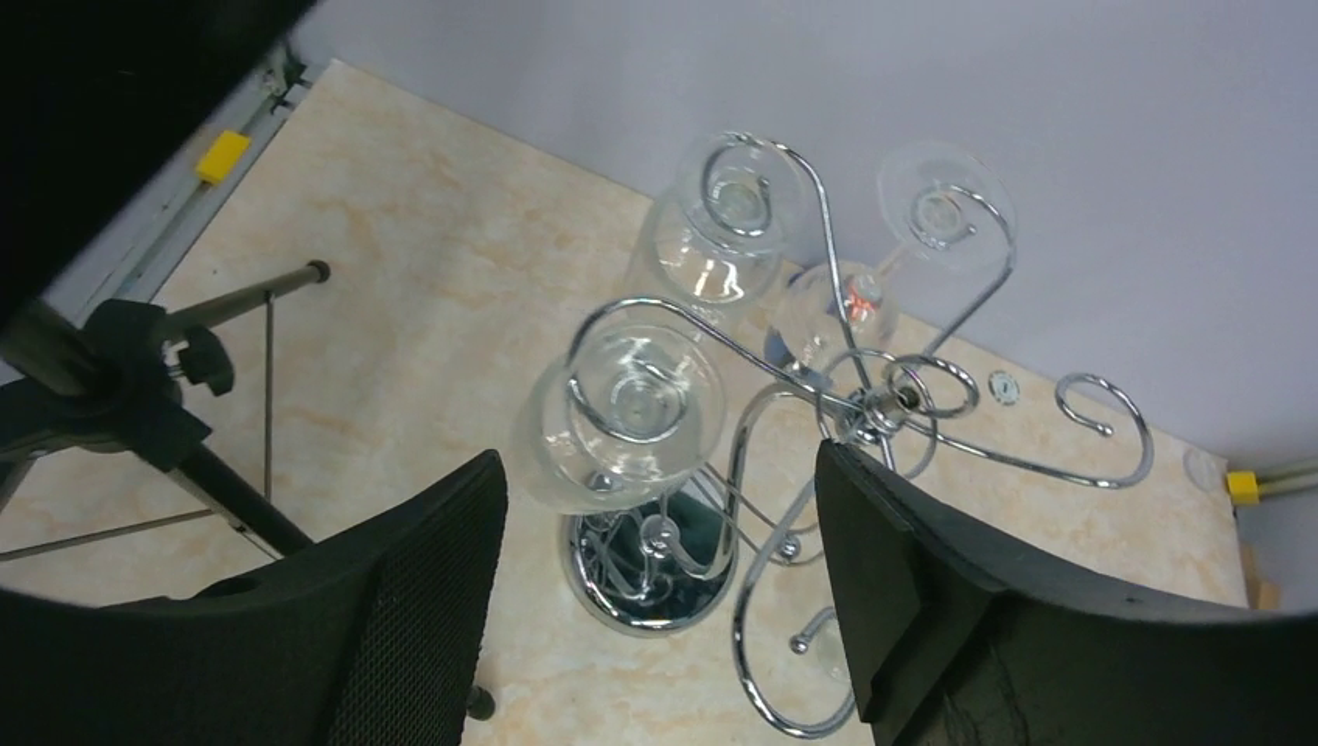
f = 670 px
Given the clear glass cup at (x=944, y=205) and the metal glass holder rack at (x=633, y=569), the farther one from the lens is the metal glass holder rack.
